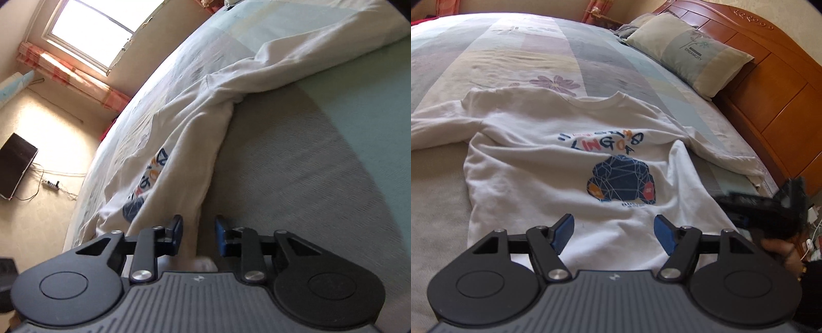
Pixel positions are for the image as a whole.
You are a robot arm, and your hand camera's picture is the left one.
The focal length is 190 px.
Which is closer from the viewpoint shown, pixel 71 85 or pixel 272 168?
pixel 272 168

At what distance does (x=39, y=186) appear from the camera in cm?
152.0

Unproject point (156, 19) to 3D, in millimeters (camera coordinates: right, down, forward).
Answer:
(-508, -1902, 1702)

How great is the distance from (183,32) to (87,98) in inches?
63.94

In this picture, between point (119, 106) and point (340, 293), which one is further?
point (119, 106)

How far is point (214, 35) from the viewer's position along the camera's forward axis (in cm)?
50.2

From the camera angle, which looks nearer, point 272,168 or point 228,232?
point 228,232

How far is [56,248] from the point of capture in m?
1.37

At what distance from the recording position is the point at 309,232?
0.10 metres

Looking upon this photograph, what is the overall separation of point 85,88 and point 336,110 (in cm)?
290.8

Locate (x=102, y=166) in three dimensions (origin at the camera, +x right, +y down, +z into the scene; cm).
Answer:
(-44.8, -4.0, 80.7)

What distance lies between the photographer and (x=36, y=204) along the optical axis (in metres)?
1.40

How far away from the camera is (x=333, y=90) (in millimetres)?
121

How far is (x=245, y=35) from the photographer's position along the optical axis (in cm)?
31.7

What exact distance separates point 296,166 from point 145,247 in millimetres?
113

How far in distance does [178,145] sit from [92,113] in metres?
2.97

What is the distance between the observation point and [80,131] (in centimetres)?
227.7
